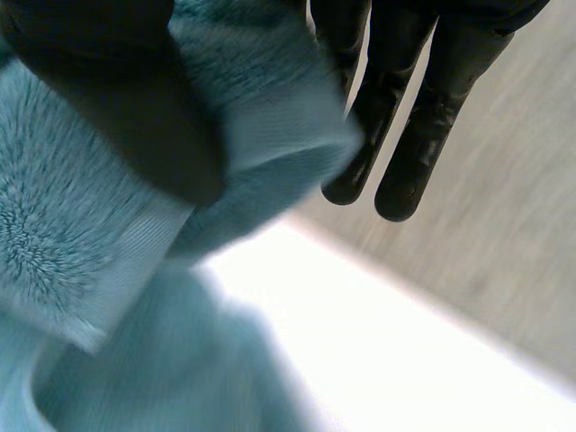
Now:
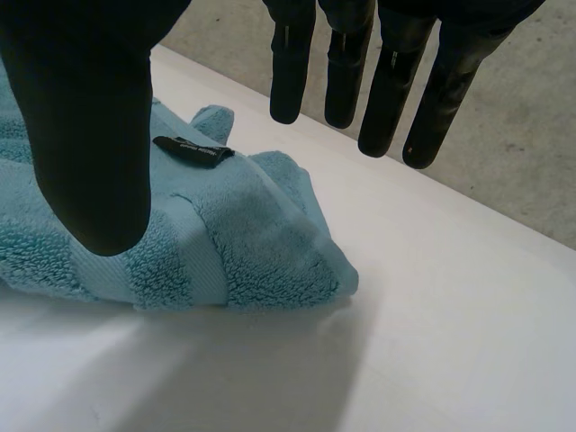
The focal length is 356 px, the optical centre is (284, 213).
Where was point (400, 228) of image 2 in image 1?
out of view
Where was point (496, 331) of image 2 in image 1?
out of view
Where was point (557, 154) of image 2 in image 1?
out of view
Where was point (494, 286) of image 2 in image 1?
out of view
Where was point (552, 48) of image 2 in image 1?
out of view
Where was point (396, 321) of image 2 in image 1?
out of view
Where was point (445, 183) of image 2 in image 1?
[551, 365]
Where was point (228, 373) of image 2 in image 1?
out of view
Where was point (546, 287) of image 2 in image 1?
out of view
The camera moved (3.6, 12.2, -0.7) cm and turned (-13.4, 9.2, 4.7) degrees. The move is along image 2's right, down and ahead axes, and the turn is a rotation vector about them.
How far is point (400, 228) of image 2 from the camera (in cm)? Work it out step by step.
In image 1: out of view, so can't triangulate
Estimated depth ≈ 49.5 cm
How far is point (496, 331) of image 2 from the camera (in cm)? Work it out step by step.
In image 1: out of view, so can't triangulate
Estimated depth ≈ 40.9 cm
